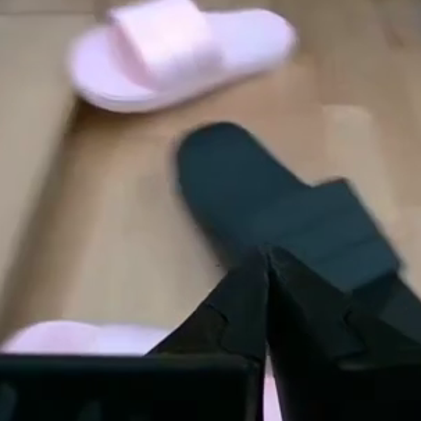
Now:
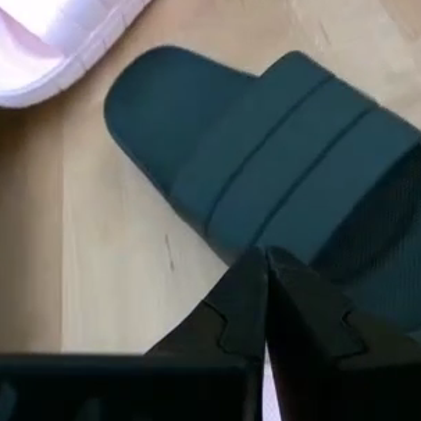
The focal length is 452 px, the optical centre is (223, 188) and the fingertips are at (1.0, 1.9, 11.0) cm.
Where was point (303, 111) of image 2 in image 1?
[332, 222]
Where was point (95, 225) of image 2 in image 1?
[124, 223]
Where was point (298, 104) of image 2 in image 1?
[330, 216]
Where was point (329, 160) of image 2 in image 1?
[344, 256]
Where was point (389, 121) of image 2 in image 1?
[386, 249]
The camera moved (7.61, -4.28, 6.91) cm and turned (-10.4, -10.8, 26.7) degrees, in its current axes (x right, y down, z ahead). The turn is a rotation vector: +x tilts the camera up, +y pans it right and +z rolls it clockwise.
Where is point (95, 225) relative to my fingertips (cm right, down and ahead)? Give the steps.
In image 1: (124, 223)
Lens distortion: small
Corrected for the turn = (124, 223) rotated by (10.4, 10.8, -26.7) degrees = (215, 164)
Parallax in x = 215 - 95 = 120 px
Pixels from centre = 215 - 223 = -8 px
Depth = (focal length · move right - pixels from centre · move ahead) / parallax = (452 · 7.61 - (-8) · 6.91) / 120 = (3439.72 - (-55.28)) / 120 = 3495 / 120 = 29.1 cm
Right of the camera = (x - centre x) · depth / focal length = (95 - 223) · 29.1 / 452 = -8.2 cm
Down from the camera = (y - centre y) · depth / focal length = (225 - 188) · 29.1 / 452 = 2.4 cm
Offset = (right, down, depth) - fingertips = (-8.2, 2.4, 29.1) - (1.0, 1.9, 11.0) = (-9.2, 0.5, 18.1) cm
Would the fingertips close on that exact spot? no
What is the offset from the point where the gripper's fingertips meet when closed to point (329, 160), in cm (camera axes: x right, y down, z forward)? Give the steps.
In image 1: (344, 256)
Lens distortion: small
Corrected for the turn = (344, 256) rotated by (10.4, 10.8, -26.7) degrees = (439, 91)
Parallax in x = 439 - 329 = 110 px
Pixels from centre = 439 - 223 = 216 px
Depth = (focal length · move right - pixels from centre · move ahead) / parallax = (452 · 7.61 - 216 · 6.91) / 110 = (3439.72 - 1492.56) / 110 = 1947.16 / 110 = 17.7 cm
Right of the camera = (x - centre x) · depth / focal length = (329 - 223) · 17.7 / 452 = 4.2 cm
Down from the camera = (y - centre y) · depth / focal length = (160 - 188) · 17.7 / 452 = -1.1 cm
Offset = (right, down, depth) - fingertips = (4.2, -1.1, 17.7) - (1.0, 1.9, 11.0) = (3.2, -3.0, 6.7) cm
Would the fingertips close on that exact spot? no
